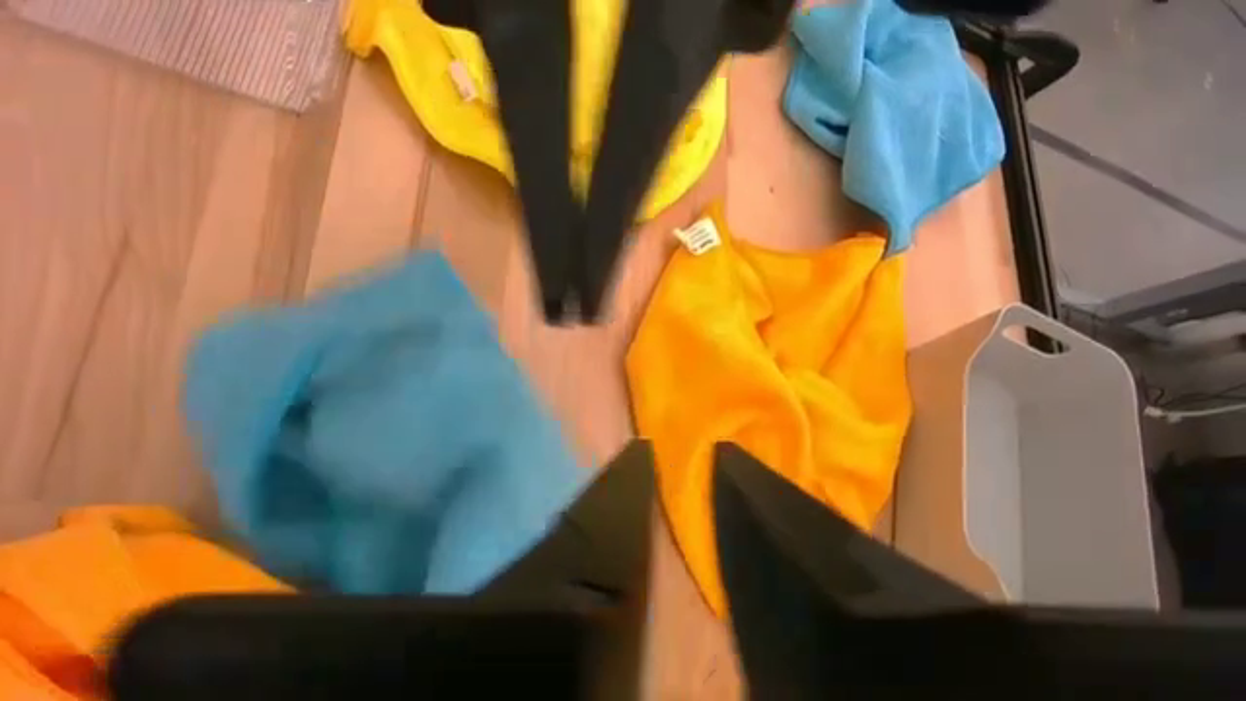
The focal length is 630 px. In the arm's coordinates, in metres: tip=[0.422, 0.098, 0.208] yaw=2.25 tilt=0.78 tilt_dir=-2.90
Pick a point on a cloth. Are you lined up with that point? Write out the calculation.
Cloth: pixel (123, 557)
Going straight down, the gripper lands at: (501, 520)
Offset right in the picture: about -0.118 m
Offset up in the picture: about -0.015 m
Picture right, in the arm's axes = (cos(yaw), sin(yaw)) = (cos(2.25), sin(2.25)) = (-0.628, 0.778)
Picture up, in the arm's axes = (-sin(yaw), cos(yaw)) = (-0.778, -0.628)
Move = offset right * picture right + offset up * picture up = -0.118 * (-0.628, 0.778) + (-0.015) * (-0.778, -0.628) = (0.086, -0.082) m
Goal = tip + move = (0.422, 0.098) + (0.086, -0.082) = (0.508, 0.016) m
Distance to move = sqrt(0.086^2 + (-0.082)^2) = 0.119 m
Lined up (within 0.02 m)? 0.119 >= 0.02, so no
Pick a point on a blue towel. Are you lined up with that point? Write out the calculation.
Blue towel: pixel (884, 96)
Going straight down, the gripper lands at: (501, 520)
Offset right in the picture: about 0.255 m
Offset up in the picture: about 0.299 m
Picture right, in the arm's axes = (cos(yaw), sin(yaw)) = (cos(2.25), sin(2.25)) = (-0.628, 0.778)
Picture up, in the arm's axes = (-sin(yaw), cos(yaw)) = (-0.778, -0.628)
Move = offset right * picture right + offset up * picture up = 0.255 * (-0.628, 0.778) + 0.299 * (-0.778, -0.628) = (-0.393, 0.011) m
Goal = tip + move = (0.422, 0.098) + (-0.393, 0.011) = (0.029, 0.109) m
Distance to move = sqrt((-0.393)^2 + 0.011^2) = 0.393 m
Lined up (within 0.02 m)? 0.393 >= 0.02, so no
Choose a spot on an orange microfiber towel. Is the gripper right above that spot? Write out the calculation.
Orange microfiber towel: pixel (711, 378)
Going straight down, the gripper lands at: (501, 520)
Offset right in the picture: about 0.114 m
Offset up in the picture: about 0.079 m
Picture right, in the arm's axes = (cos(yaw), sin(yaw)) = (cos(2.25), sin(2.25)) = (-0.628, 0.778)
Picture up, in the arm's axes = (-sin(yaw), cos(yaw)) = (-0.778, -0.628)
Move = offset right * picture right + offset up * picture up = 0.114 * (-0.628, 0.778) + 0.079 * (-0.778, -0.628) = (-0.133, 0.039) m
Goal = tip + move = (0.422, 0.098) + (-0.133, 0.039) = (0.289, 0.137) m
Distance to move = sqrt((-0.133)^2 + 0.039^2) = 0.139 m
Lined up (within 0.02 m)? 0.139 >= 0.02, so no
